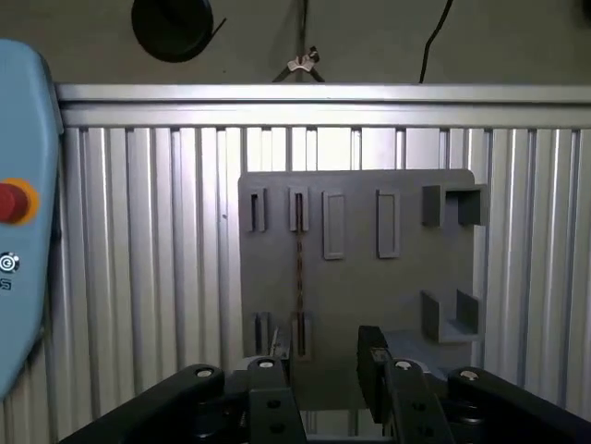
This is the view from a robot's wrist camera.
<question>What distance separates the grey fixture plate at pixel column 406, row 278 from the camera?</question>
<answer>The distance from the camera to the grey fixture plate at pixel column 406, row 278 is 32.2 cm.</answer>
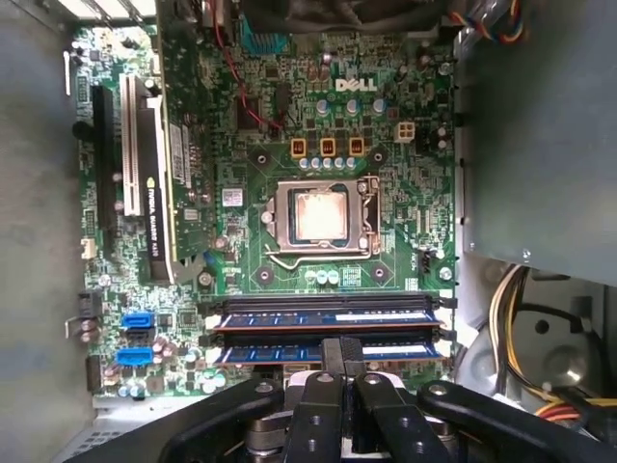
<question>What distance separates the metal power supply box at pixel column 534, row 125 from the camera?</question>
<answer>The distance from the camera to the metal power supply box at pixel column 534, row 125 is 17.4 cm.</answer>
